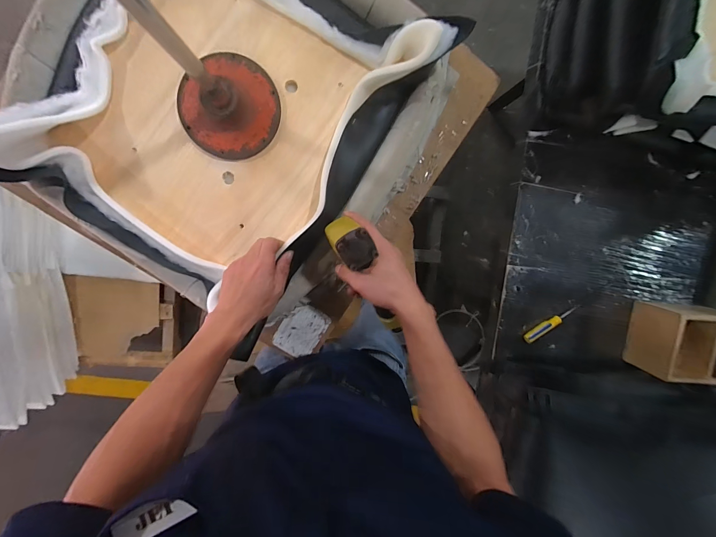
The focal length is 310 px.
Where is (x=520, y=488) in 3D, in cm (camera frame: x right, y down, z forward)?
(39.4, 53.4, 75.8)

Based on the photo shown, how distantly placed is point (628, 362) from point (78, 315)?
86.75 inches

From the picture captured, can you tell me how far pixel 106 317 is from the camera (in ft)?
4.839

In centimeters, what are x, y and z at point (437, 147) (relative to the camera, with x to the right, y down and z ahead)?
(14.2, -21.8, 56.0)

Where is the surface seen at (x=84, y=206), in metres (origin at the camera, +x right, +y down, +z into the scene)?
(-0.397, -0.090, 0.453)

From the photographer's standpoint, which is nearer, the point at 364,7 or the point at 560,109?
the point at 364,7

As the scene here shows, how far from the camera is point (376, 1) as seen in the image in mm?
456

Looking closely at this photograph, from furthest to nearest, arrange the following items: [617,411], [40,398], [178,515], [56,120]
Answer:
[40,398] → [617,411] → [56,120] → [178,515]

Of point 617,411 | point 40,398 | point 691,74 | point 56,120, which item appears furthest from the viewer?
point 40,398

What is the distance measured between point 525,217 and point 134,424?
0.965 m

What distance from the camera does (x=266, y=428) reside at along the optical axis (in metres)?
0.326

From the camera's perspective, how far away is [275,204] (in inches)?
19.50

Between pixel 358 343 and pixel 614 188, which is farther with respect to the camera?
pixel 614 188

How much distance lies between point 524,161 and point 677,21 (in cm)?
36.0

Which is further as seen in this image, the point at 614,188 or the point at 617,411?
the point at 614,188

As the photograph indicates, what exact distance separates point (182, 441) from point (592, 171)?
1100mm

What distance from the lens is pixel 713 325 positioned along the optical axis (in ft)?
3.027

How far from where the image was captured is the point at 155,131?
0.472 meters

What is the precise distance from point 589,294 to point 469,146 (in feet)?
3.724

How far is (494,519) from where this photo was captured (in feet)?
0.955

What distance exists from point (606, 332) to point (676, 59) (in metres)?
0.817

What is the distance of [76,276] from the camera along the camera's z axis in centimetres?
138.8

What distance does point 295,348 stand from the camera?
0.592 metres
